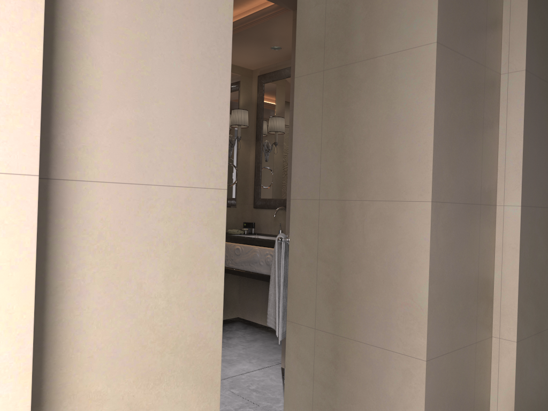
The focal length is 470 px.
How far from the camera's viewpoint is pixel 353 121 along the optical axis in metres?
2.18

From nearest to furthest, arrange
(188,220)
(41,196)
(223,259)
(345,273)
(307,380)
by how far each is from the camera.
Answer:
(41,196) < (188,220) < (223,259) < (345,273) < (307,380)

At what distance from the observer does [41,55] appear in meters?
0.80

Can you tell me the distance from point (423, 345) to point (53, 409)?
1415 millimetres

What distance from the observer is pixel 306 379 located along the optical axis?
7.73 ft

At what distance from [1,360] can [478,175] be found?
78.0 inches

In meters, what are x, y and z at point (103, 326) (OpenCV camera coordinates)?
(-0.36, 0.25, 1.00)

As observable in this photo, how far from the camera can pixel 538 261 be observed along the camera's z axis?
2372mm

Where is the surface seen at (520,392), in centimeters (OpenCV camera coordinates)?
(117, 89, 225)

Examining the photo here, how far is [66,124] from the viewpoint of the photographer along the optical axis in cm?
94

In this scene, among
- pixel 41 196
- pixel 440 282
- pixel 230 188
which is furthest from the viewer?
pixel 230 188

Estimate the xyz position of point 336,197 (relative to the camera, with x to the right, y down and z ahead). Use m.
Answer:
(0.30, -0.04, 2.24)

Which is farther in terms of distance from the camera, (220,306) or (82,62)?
(220,306)

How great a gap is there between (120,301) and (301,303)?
4.86 feet

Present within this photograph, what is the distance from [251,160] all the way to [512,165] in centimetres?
290

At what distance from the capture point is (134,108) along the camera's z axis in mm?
1036

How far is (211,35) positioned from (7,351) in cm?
81

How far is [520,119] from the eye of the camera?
2216mm

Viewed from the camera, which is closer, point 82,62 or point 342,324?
point 82,62

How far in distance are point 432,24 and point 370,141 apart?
529 millimetres

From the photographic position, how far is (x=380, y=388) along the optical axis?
2037 millimetres

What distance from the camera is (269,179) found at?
14.9 ft
